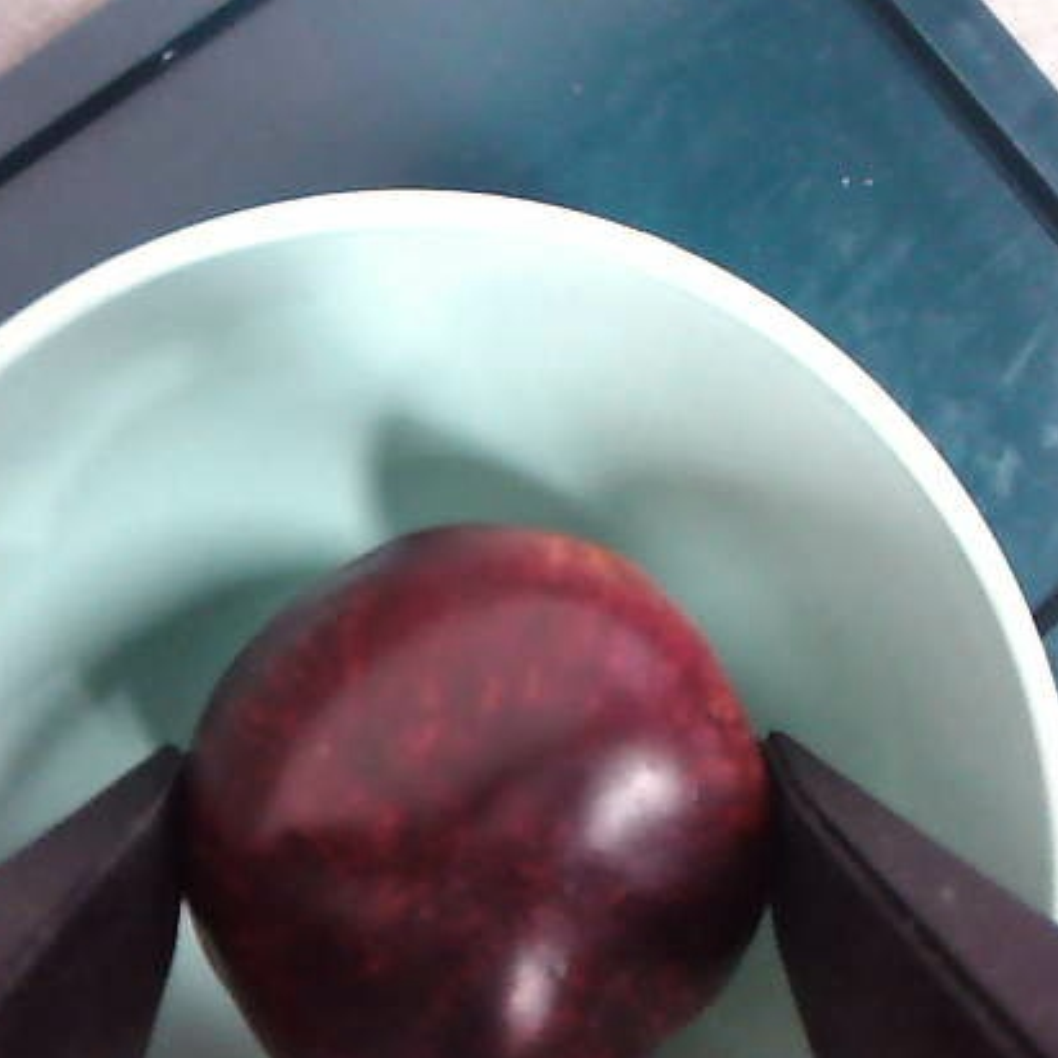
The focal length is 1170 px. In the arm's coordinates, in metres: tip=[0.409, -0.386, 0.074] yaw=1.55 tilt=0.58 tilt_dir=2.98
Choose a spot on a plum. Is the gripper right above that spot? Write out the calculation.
Plum: pixel (474, 879)
Spot straight below the gripper: (489, 774)
Offset right in the image: about -0.004 m
Offset up in the image: about -0.008 m
Image right, in the arm's axes = (cos(yaw), sin(yaw)) = (cos(1.55), sin(1.55)) = (0.021, 1.000)
Image up, in the arm's axes = (-sin(yaw), cos(yaw)) = (-1.000, 0.021)
Move = offset right * image right + offset up * image up = -0.004 * (0.021, 1.000) + (-0.008) * (-1.000, 0.021) = (0.008, -0.004) m
Goal = tip + move = (0.409, -0.386) + (0.008, -0.004) = (0.417, -0.390) m
Distance to move = sqrt(0.008^2 + (-0.004)^2) = 0.009 m
Lined up (within 0.02 m)? 0.009 < 0.02, so yes
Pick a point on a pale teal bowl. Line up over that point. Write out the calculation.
Pale teal bowl: pixel (410, 212)
Spot straight below the gripper: (489, 774)
Offset right in the image: about -0.009 m
Offset up in the image: about 0.053 m
Image right, in the arm's axes = (cos(yaw), sin(yaw)) = (cos(1.55), sin(1.55)) = (0.021, 1.000)
Image up, in the arm's axes = (-sin(yaw), cos(yaw)) = (-1.000, 0.021)
Move = offset right * image right + offset up * image up = -0.009 * (0.021, 1.000) + 0.053 * (-1.000, 0.021) = (-0.053, -0.008) m
Goal = tip + move = (0.409, -0.386) + (-0.053, -0.008) = (0.356, -0.394) m
Distance to move = sqrt((-0.053)^2 + (-0.008)^2) = 0.054 m
Lined up before moving (within 0.02 m)? 0.054 >= 0.02, so no
